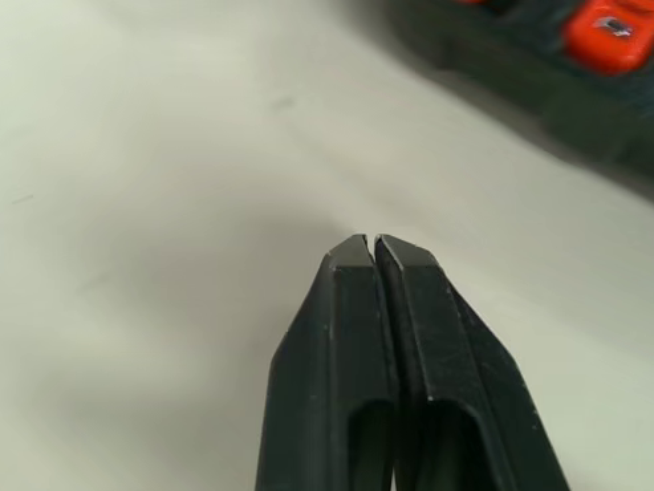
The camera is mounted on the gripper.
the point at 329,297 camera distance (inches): 2.8
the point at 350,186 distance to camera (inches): 5.0
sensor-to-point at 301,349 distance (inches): 2.7
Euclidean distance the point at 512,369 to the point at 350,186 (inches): 2.8
